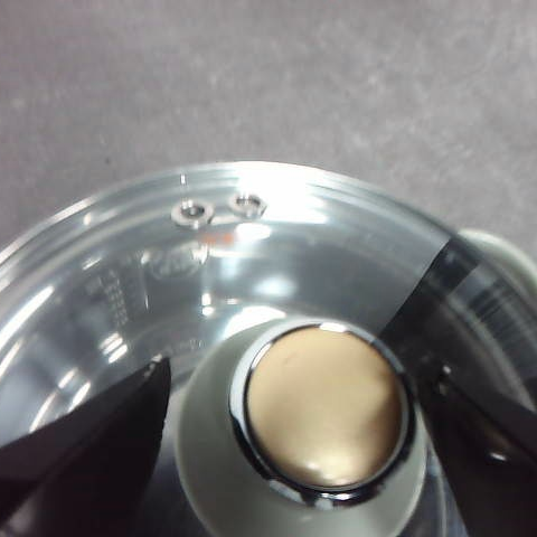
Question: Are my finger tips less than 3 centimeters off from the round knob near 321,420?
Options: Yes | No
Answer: Yes

